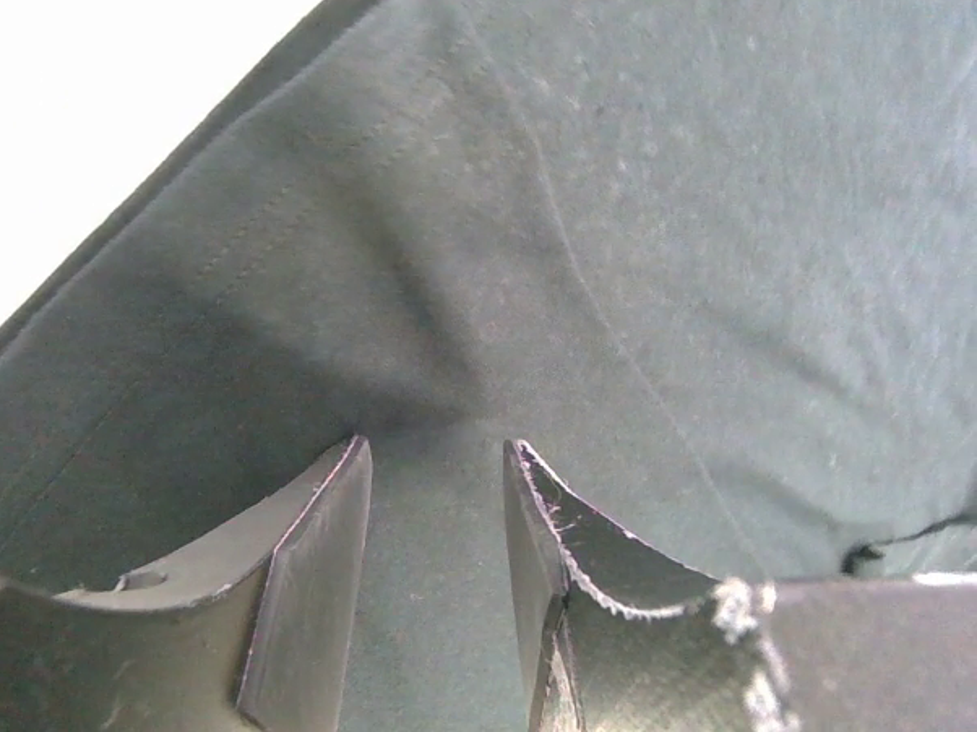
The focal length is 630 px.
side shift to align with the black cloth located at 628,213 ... Right: 5.2 centimeters
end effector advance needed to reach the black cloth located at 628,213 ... 6.1 centimeters
